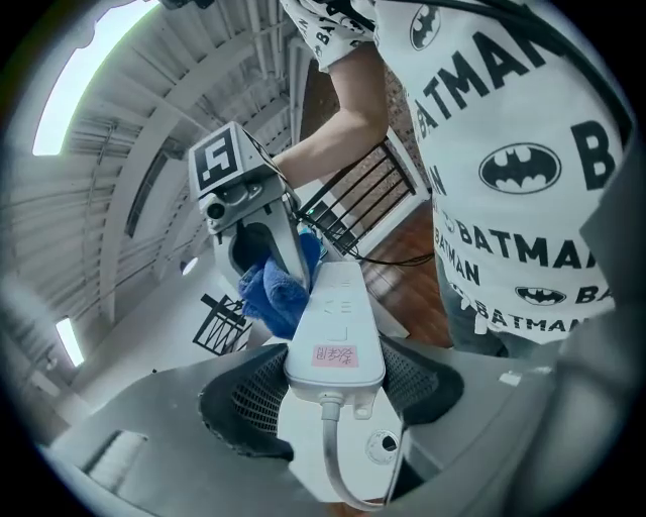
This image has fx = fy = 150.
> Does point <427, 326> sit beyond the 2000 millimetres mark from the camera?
nope
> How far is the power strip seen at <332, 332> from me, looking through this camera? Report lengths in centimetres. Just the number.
8.6
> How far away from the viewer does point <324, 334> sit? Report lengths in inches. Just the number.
3.4
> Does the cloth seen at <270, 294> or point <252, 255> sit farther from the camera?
point <252, 255>
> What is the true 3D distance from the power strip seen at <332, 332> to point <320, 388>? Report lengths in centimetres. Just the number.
3.2
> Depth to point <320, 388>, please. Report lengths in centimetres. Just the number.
6.4
